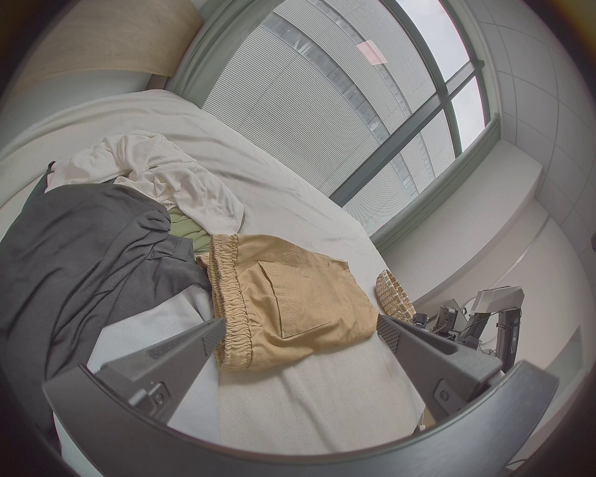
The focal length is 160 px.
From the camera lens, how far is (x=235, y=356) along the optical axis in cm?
13.0

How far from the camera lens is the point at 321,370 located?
22.4 centimetres

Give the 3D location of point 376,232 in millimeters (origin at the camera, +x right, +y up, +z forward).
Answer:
(938, 85, 1810)

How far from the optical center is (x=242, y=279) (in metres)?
0.192

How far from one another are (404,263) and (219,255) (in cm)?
218.3

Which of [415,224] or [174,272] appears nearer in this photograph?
[174,272]

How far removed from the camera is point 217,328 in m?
0.081

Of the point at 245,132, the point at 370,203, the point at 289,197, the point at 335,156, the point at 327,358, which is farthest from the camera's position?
the point at 370,203

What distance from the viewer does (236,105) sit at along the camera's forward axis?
0.822m

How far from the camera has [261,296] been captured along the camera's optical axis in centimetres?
19.7

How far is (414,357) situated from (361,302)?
0.445m

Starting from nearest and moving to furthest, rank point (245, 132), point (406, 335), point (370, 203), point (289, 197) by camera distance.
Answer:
point (406, 335) → point (289, 197) → point (245, 132) → point (370, 203)

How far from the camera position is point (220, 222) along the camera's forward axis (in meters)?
0.273

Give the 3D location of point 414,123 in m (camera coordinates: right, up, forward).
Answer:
(1.046, 1.039, 1.044)

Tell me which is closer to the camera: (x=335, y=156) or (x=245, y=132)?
(x=245, y=132)

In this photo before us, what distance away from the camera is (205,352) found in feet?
0.211

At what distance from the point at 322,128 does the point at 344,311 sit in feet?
4.108

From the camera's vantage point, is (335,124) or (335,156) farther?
(335,156)

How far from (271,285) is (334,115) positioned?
4.321ft

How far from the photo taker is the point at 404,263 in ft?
5.878

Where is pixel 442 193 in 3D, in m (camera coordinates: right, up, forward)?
(1.740, 0.553, 1.487)

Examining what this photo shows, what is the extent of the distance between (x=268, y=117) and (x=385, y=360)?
1386mm

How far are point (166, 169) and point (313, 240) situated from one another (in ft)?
1.409
